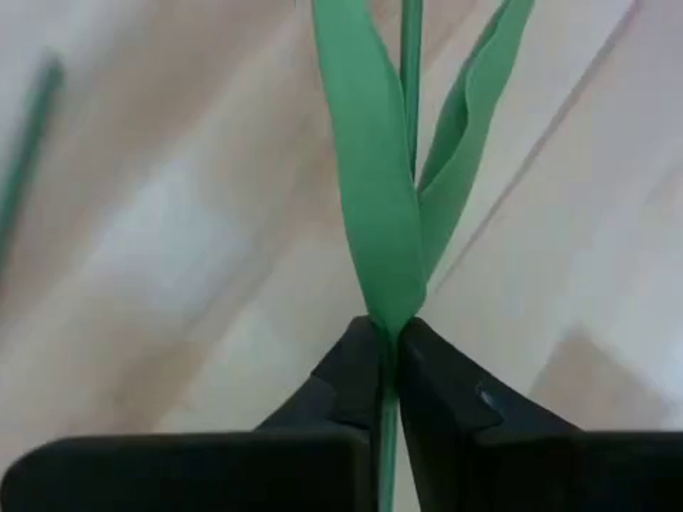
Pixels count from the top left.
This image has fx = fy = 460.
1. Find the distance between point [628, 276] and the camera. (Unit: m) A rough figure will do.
0.15
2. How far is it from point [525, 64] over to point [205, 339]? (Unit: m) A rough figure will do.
0.13
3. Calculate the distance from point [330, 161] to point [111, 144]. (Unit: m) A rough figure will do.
0.06
